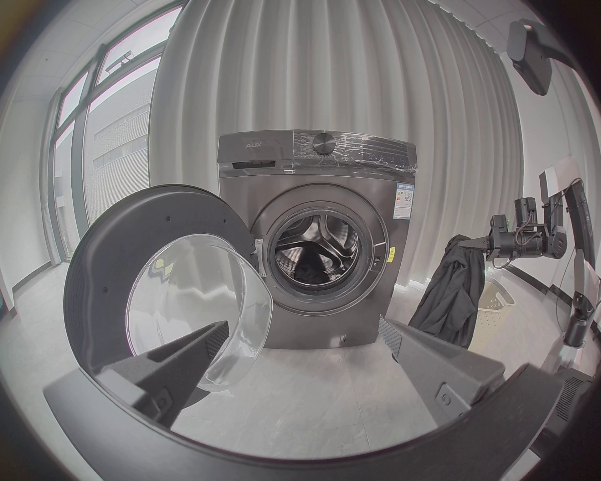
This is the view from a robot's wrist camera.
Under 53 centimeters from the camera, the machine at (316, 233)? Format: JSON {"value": false}
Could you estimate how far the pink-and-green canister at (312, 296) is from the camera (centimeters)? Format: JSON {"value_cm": null}
